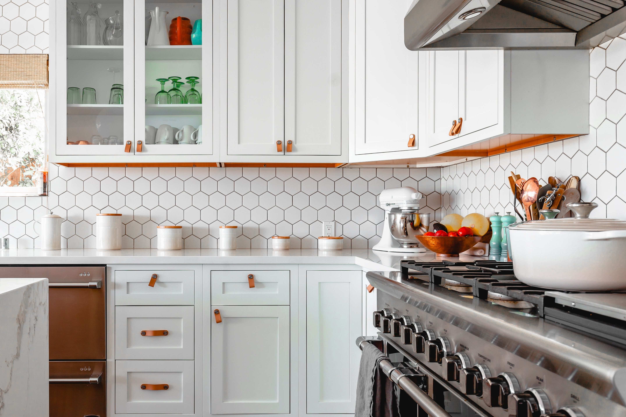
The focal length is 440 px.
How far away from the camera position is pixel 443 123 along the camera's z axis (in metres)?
1.87

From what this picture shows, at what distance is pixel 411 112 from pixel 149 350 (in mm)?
1669

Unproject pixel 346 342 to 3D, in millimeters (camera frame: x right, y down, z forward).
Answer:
(162, 647, 2148)

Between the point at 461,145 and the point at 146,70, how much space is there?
1714 millimetres

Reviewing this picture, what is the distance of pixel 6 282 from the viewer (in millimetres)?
1163

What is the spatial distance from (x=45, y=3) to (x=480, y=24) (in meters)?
2.62

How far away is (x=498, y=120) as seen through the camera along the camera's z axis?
57.2 inches

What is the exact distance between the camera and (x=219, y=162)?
2.40 m

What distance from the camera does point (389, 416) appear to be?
1107 millimetres

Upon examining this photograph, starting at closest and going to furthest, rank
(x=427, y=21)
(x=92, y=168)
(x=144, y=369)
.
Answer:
(x=427, y=21), (x=144, y=369), (x=92, y=168)

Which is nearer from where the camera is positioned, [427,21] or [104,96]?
[427,21]

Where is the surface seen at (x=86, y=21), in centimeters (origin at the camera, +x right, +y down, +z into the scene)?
(-125, -104, 246)

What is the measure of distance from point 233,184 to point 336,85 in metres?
0.86

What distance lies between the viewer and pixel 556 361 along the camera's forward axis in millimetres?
555

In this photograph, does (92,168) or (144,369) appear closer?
(144,369)

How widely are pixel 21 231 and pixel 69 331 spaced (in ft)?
3.14

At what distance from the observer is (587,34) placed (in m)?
1.31

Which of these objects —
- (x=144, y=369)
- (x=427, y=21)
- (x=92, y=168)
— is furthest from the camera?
(x=92, y=168)

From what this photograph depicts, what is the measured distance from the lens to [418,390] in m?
0.90

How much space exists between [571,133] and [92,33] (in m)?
2.39

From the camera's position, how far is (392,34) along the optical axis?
2.15 m

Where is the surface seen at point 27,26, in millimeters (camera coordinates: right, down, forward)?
(-1714, -1093, 2666)

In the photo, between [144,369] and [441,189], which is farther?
[441,189]
